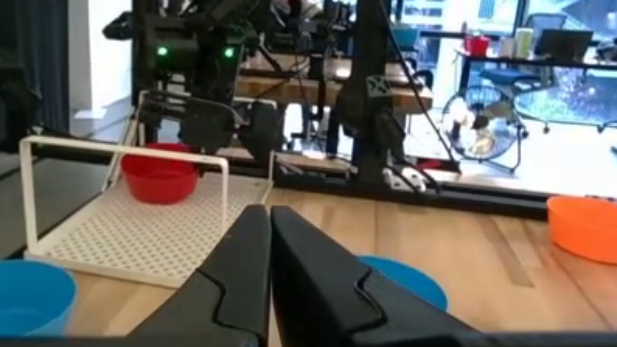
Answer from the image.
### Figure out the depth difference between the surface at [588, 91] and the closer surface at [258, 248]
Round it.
4.6 meters.

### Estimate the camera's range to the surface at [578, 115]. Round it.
4.7 meters.

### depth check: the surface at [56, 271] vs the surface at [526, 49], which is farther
The surface at [526, 49].

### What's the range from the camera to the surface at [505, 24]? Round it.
4.6 meters.

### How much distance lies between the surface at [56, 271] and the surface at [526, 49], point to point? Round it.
4.6 meters.

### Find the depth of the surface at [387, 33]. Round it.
0.7 meters.

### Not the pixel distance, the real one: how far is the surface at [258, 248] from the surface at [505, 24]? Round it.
5.0 meters.

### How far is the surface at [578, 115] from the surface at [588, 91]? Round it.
0.2 meters.

